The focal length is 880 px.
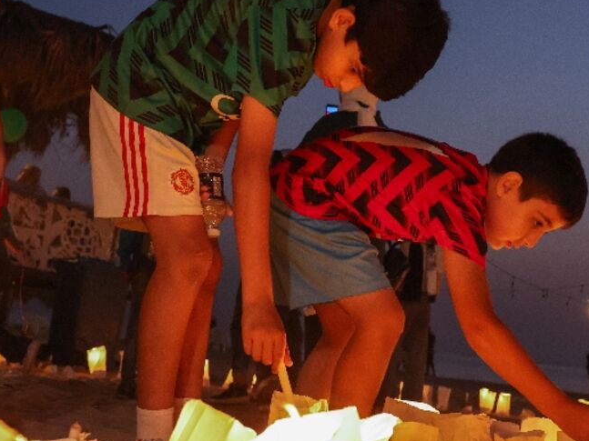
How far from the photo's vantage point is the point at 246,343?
2.17m

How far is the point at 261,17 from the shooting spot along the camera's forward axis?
7.95 ft

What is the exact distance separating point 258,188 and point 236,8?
522 millimetres

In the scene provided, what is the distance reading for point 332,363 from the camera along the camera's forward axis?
3.06 meters

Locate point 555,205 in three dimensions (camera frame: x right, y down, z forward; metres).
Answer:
(0.82, -0.05, 2.71)

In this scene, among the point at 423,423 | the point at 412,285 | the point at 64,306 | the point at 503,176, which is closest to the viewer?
the point at 423,423

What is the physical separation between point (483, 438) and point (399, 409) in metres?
0.30

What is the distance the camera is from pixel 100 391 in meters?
5.30

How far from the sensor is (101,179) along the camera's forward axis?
2567 millimetres

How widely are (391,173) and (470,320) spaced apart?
0.55 metres

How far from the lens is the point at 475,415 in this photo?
2262mm

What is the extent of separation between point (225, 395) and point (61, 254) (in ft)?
25.4

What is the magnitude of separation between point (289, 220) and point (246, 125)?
73cm

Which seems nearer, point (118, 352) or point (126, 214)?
point (126, 214)

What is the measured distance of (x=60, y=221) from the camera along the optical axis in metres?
12.4

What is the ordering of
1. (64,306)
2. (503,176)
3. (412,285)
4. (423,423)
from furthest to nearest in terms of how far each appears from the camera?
(64,306)
(412,285)
(503,176)
(423,423)

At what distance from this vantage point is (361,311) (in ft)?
9.29

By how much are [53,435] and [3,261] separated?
430 centimetres

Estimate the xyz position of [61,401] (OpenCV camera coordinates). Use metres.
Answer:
(-1.14, 0.89, 4.49)

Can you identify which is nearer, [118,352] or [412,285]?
[412,285]

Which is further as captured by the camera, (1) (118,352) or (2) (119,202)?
(1) (118,352)

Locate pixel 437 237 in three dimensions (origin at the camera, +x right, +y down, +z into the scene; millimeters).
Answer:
(439, 54, 2682)

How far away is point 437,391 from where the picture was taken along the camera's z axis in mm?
7801
